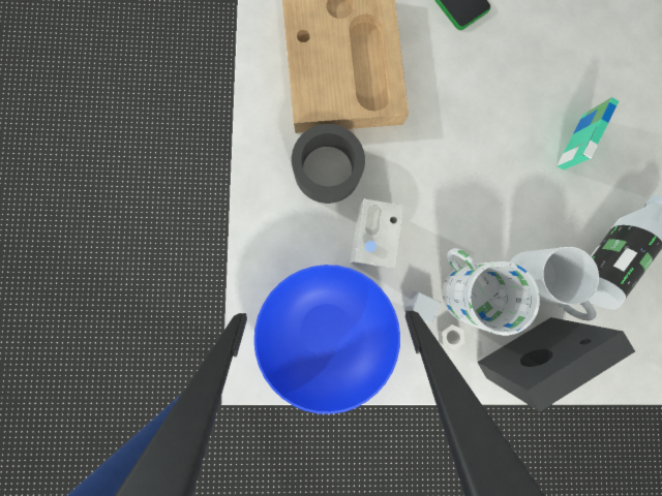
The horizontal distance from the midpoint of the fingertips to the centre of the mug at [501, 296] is 22.9 cm.
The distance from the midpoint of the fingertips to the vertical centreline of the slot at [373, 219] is 11.4 cm.
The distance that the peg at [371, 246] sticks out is 0.8 cm.
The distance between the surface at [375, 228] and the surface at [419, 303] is 12.3 cm.
